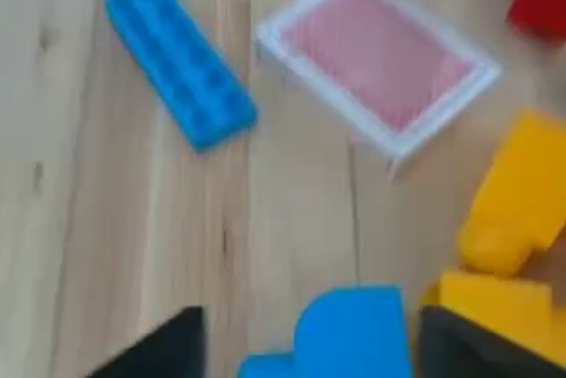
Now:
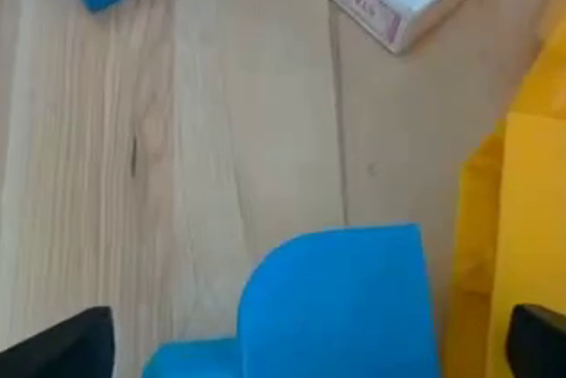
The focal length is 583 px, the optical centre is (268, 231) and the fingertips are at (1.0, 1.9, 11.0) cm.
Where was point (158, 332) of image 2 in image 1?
[243, 350]
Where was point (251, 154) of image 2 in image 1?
[299, 242]
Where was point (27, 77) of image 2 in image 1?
[157, 194]
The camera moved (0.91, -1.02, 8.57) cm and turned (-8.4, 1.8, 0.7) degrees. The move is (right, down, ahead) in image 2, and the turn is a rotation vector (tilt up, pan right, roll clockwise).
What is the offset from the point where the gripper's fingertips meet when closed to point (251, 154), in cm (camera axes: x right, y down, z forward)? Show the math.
Same point in image 1: (299, 242)
Lens distortion: small
Corrected for the turn = (299, 242) rotated by (8.4, -1.8, -0.7) degrees = (280, 156)
Shift in x = 280 - 251 = 29 px
Pixels from centre = 280 - 268 = 12 px
Depth = (focal length * move right - pixels from centre * move ahead) / shift = (583 * 0.91 - 12 * 8.57) / 29 = (530.53 - 102.84) / 29 = 427.69 / 29 = 14.7 cm
Right of the camera = (x - centre x) * depth / focal length = (251 - 268) * 14.7 / 583 = -0.4 cm
Down from the camera = (y - centre y) * depth / focal length = (154 - 231) * 14.7 / 583 = -1.9 cm
Offset = (right, down, depth) - fingertips = (-0.4, -1.9, 14.7) - (1.0, 1.9, 11.0) = (-1.4, -3.8, 3.7) cm
Between the fingers? no
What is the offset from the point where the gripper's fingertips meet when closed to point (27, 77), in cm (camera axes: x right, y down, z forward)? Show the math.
Same point in image 1: (157, 194)
Lens distortion: small
Corrected for the turn = (157, 194) rotated by (8.4, -1.8, -0.7) degrees = (134, 108)
Shift in x = 134 - 27 = 107 px
Pixels from centre = 134 - 268 = -134 px
Depth = (focal length * move right - pixels from centre * move ahead) / shift = (583 * 0.91 - (-134) * 8.57) / 107 = (530.53 - (-1148.38)) / 107 = 1678.91 / 107 = 15.7 cm
Right of the camera = (x - centre x) * depth / focal length = (27 - 268) * 15.7 / 583 = -6.5 cm
Down from the camera = (y - centre y) * depth / focal length = (77 - 231) * 15.7 / 583 = -4.1 cm
Offset = (right, down, depth) - fingertips = (-6.5, -4.1, 15.7) - (1.0, 1.9, 11.0) = (-7.5, -6.0, 4.7) cm
Between the fingers? no
